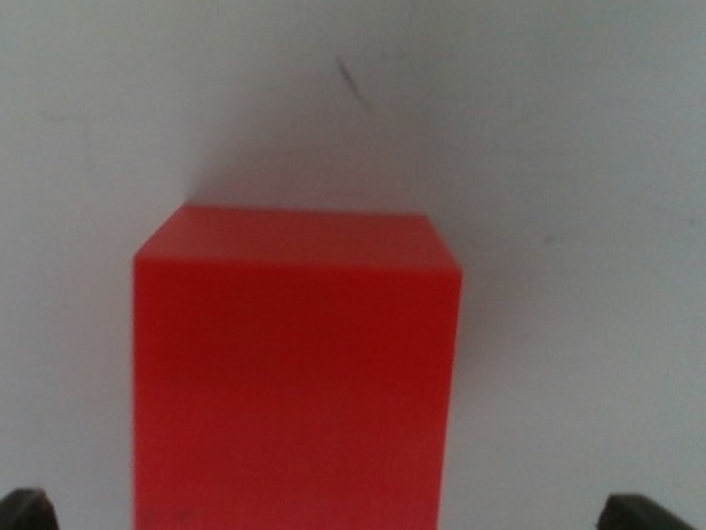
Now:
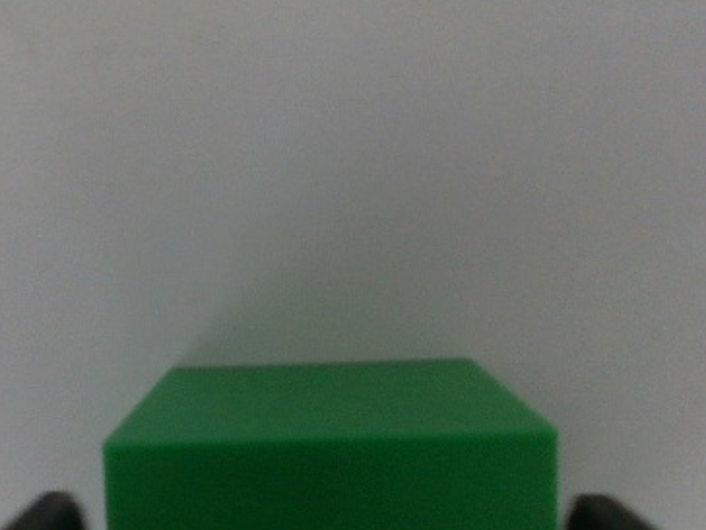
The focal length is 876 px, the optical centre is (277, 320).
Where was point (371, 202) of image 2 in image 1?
out of view
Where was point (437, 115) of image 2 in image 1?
out of view
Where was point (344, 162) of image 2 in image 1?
out of view
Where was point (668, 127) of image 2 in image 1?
out of view
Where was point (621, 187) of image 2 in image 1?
out of view
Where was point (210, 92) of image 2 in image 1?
out of view
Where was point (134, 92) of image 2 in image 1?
out of view
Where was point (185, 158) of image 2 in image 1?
out of view
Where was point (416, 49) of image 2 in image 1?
out of view
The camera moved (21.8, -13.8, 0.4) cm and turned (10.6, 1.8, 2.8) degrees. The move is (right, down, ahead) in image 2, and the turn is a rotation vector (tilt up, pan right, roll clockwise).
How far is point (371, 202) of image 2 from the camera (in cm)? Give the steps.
Same point in image 1: out of view, so can't triangulate
Depth ≈ 15.4 cm
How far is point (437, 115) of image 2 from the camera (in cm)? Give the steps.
Same point in image 1: out of view, so can't triangulate
Depth ≈ 15.3 cm
